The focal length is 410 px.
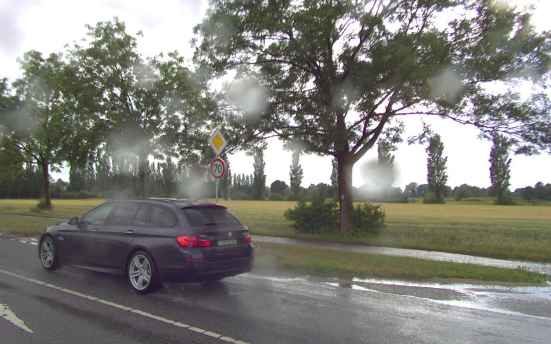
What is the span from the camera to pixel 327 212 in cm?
1777

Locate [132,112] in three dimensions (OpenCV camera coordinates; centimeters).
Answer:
(-773, -314, 2159)

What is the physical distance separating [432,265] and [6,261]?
32.0ft

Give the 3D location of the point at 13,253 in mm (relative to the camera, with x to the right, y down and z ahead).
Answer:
(-6952, 2101, 10172)

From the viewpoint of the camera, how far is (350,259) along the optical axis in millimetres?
10821

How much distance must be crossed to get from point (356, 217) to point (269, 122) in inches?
246

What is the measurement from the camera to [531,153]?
52.1 feet

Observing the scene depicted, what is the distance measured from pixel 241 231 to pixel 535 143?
14.3m

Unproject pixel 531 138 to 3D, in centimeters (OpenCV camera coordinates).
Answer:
(885, -112, 1554)

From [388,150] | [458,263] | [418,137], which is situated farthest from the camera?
[388,150]

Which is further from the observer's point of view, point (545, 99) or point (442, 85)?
point (545, 99)

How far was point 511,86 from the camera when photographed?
13.1 meters

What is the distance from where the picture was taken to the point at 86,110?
92.8ft

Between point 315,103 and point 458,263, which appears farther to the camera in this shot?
point 315,103

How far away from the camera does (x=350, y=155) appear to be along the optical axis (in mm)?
17110

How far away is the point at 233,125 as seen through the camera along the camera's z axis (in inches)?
807

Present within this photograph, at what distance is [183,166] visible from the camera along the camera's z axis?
2533 cm

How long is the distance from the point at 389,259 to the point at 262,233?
21.1 ft

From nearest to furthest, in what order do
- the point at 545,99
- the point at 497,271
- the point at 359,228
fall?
the point at 497,271 → the point at 545,99 → the point at 359,228

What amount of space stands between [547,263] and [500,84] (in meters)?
5.18

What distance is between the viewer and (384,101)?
15.4 meters

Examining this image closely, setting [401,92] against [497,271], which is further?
[401,92]

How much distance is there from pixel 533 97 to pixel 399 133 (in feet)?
25.7
